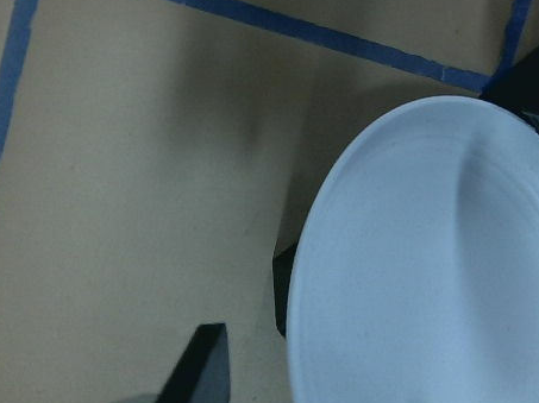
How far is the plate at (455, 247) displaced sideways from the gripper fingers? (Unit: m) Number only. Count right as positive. 0.037
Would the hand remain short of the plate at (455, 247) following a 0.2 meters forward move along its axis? No
